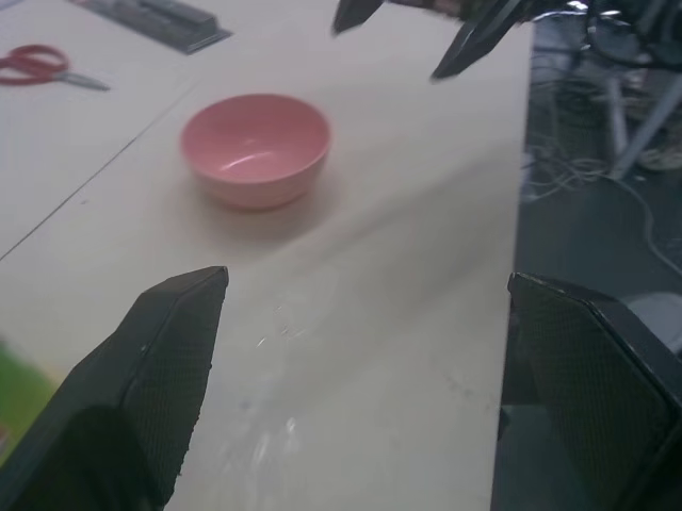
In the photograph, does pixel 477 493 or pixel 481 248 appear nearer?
pixel 477 493

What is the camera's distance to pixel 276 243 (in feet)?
1.178

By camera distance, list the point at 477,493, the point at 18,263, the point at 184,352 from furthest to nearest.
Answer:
the point at 18,263
the point at 477,493
the point at 184,352

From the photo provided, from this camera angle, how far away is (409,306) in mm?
321

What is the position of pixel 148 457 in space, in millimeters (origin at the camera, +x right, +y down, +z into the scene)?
(-28, 30, 62)

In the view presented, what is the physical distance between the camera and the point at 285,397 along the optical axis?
27.4 centimetres

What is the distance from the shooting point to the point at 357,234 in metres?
0.367

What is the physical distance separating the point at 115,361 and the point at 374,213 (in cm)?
33.5

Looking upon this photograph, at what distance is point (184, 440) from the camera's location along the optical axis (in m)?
0.075

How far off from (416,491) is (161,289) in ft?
0.735

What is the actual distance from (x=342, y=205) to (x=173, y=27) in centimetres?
39.2

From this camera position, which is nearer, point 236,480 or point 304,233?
point 236,480

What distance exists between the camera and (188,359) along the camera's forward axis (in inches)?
2.99

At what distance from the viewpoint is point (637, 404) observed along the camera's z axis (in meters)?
0.061

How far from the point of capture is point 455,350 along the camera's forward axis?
0.298 m

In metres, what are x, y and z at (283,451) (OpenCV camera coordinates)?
(-0.032, 0.118, 0.254)

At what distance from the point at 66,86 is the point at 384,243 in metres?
0.432

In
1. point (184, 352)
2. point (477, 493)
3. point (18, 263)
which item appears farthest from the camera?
point (18, 263)

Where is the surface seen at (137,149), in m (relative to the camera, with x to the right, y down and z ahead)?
(-0.201, -0.111, 0.424)

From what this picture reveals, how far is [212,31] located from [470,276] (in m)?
0.494

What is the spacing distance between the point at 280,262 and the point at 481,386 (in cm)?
17.8

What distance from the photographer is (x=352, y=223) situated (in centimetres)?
37.5
